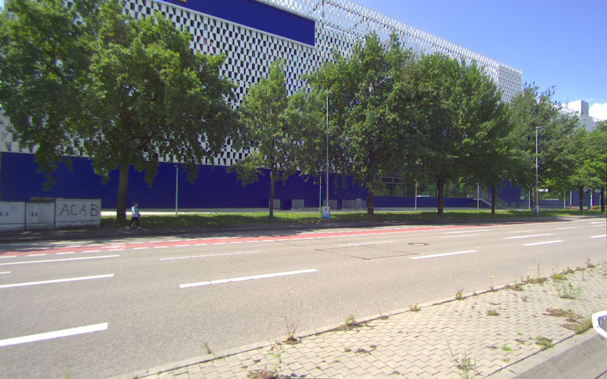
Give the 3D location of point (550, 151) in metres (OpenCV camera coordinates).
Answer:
(31.94, -5.09, 40.65)

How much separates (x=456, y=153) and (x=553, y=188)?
41734 mm

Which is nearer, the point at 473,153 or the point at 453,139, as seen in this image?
the point at 453,139

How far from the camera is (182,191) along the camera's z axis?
111ft

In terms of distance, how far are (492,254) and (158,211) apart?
25.7 meters

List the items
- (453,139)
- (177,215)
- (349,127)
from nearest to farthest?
(177,215), (349,127), (453,139)

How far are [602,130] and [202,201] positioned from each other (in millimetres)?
62353

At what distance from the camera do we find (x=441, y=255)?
8.70 m

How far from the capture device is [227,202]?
36.2 m

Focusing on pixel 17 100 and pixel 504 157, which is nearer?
pixel 17 100

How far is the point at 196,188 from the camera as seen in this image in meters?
34.5

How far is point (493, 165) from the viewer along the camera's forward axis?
3248 cm

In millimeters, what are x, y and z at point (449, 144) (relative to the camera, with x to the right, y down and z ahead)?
(14069, -4485, 30568)

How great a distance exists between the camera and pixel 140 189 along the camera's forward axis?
31.7 m

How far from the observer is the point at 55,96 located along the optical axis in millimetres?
14691

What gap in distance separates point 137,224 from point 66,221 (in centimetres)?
350

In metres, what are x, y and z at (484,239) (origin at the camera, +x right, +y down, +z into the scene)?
(7.39, 1.89, 12.85)

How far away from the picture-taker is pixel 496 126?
102ft

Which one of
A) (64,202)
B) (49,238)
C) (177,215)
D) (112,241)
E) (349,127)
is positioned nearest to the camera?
(112,241)

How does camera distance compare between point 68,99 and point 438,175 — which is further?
point 438,175

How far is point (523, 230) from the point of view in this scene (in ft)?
57.2

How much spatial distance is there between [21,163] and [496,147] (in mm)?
42883

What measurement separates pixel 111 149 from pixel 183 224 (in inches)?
228
